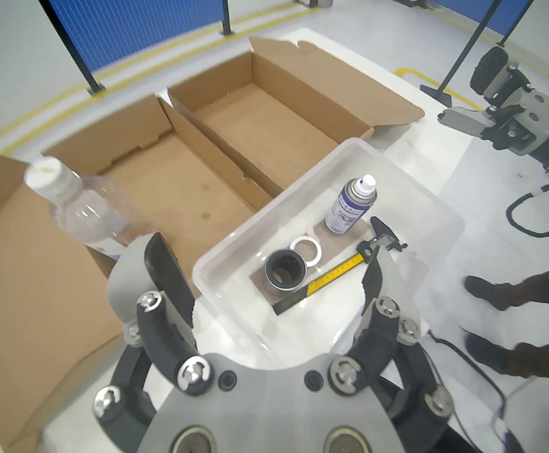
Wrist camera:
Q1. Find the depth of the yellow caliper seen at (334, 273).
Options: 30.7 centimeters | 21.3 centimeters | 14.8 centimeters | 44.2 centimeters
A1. 30.7 centimeters

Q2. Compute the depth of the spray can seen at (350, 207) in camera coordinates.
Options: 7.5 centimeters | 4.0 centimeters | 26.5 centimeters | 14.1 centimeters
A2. 26.5 centimeters

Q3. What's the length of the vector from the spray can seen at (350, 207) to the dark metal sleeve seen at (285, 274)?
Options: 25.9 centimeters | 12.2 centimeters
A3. 12.2 centimeters

